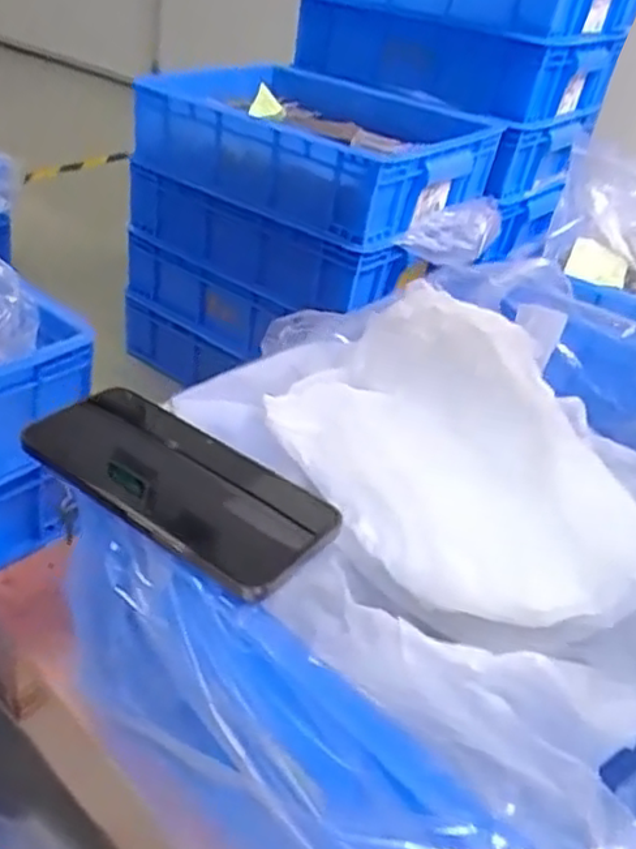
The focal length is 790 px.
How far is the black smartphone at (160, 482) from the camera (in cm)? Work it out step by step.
Opposite edges: (67, 407), (302, 563)
Physical size parallel to the image plane ≈ 14.4 cm
Size in pixels = √((302 - 67)² + (563 - 407)²) = 282 px
Depth = focal length · physical size / size in pixels = 790 · 14.4 / 282 = 40.3 cm
